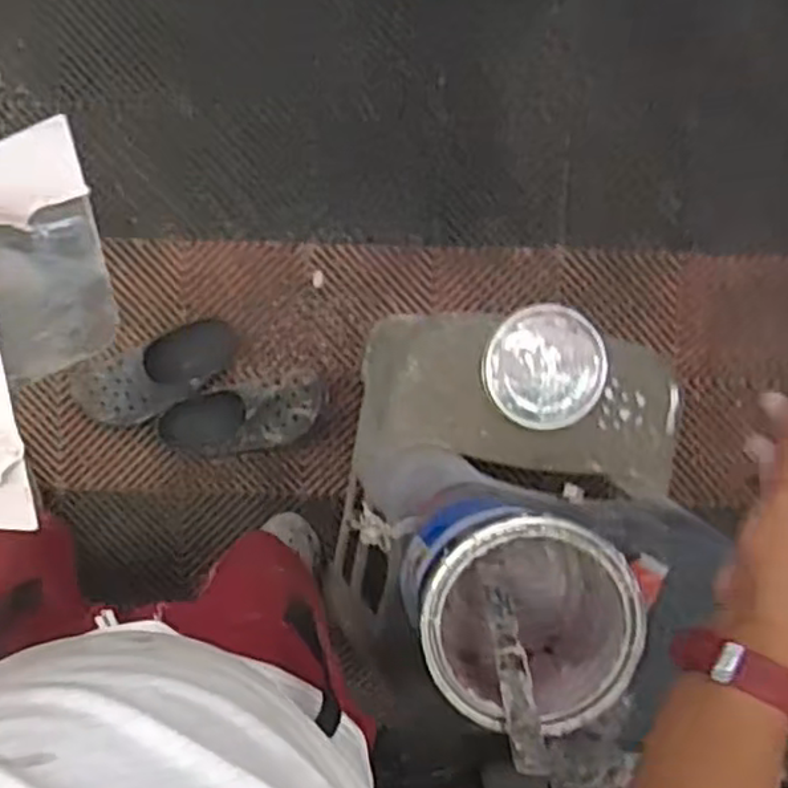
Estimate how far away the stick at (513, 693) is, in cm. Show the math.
Edge pixels: (494, 585), (534, 777)
True size ≈ 15.8 cm
Apparent size = √((534 - 494)² + (777 - 585)²) = 196 px
Focal length ≈ 870 px
Depth = focal length · true size / apparent size = 870 · 15.8 / 196 = 70.1 cm
